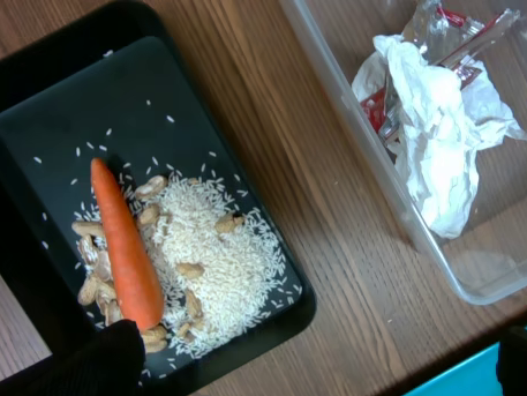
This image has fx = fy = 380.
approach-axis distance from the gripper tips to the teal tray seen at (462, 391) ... 0.155 m
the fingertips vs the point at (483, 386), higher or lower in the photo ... higher
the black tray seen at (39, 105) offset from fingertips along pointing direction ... 0.226 m
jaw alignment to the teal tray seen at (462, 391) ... right by 0.127 m, down by 0.219 m
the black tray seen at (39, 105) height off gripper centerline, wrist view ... up by 0.017 m
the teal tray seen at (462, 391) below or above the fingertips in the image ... below
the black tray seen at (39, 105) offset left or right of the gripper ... left by 0.221 m
